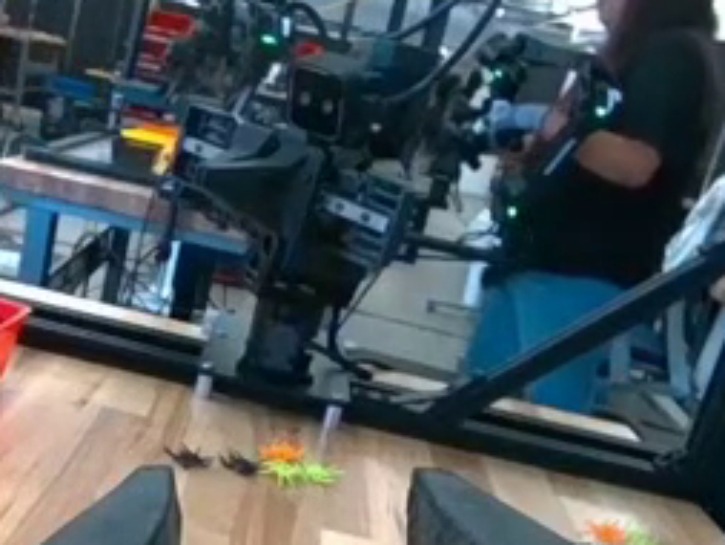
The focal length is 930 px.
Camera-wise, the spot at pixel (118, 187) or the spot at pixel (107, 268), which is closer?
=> The spot at pixel (118, 187)
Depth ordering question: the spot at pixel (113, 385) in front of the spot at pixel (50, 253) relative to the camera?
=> Yes
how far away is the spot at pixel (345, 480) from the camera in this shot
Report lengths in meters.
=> 0.65 meters
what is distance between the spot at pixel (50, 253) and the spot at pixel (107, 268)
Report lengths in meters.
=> 0.55 meters
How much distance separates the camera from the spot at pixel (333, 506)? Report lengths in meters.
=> 0.60 meters
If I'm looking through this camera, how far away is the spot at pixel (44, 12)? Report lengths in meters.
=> 4.42 meters
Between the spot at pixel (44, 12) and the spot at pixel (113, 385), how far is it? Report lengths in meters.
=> 4.17 meters
